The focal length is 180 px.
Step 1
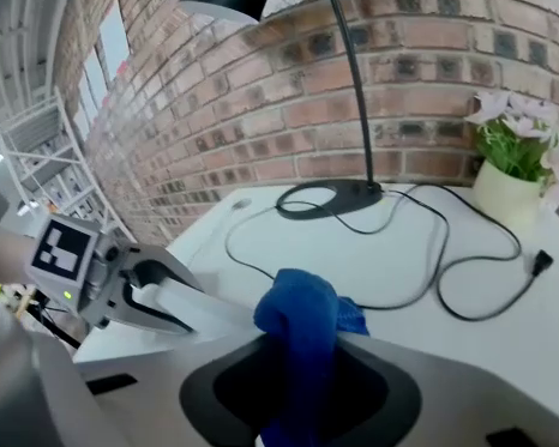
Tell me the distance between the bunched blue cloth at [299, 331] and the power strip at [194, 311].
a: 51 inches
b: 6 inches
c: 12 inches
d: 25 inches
b
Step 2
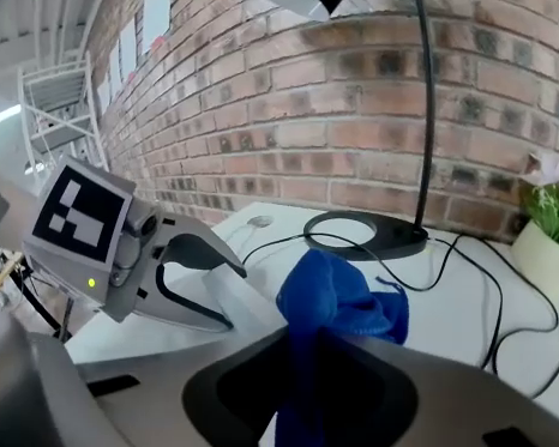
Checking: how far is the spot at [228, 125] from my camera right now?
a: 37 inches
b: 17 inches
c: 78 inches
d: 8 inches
b
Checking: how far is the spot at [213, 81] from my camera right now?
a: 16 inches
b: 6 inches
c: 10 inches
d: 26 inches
a
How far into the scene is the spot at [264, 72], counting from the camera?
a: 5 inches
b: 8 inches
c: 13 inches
c
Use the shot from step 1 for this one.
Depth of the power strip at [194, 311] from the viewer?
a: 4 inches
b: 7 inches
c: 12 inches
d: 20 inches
b
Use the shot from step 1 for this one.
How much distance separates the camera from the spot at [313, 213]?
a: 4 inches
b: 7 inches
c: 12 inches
c
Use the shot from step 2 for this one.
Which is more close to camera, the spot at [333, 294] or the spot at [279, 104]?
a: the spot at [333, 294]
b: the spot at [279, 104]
a
